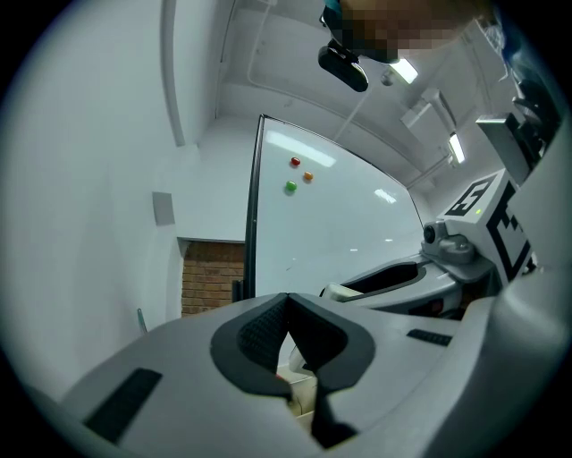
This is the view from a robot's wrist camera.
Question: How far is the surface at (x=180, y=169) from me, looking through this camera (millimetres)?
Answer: 783 millimetres

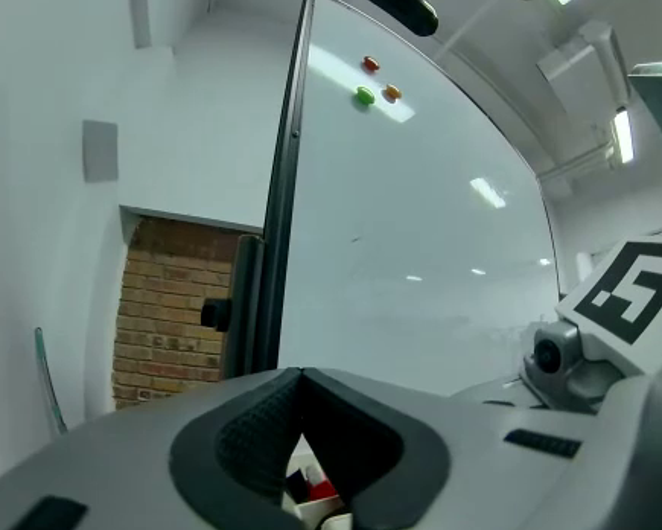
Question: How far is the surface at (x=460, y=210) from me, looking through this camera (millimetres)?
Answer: 331 millimetres

